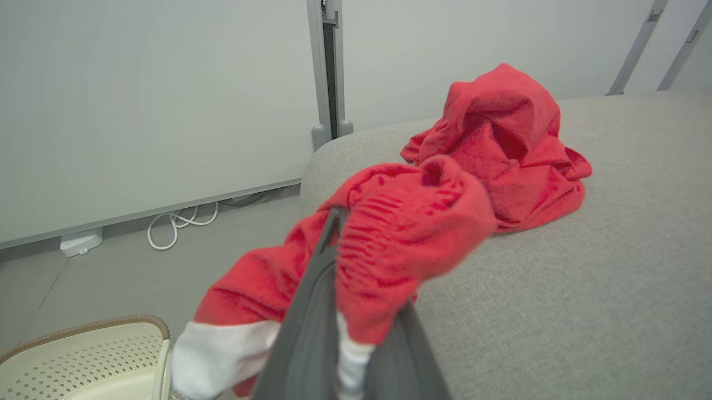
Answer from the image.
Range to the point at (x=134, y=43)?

19.9 in

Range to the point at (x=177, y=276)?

26.0 in

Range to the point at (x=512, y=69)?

10.8 in

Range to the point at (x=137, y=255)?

28.0 in

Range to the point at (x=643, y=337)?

7.2 in

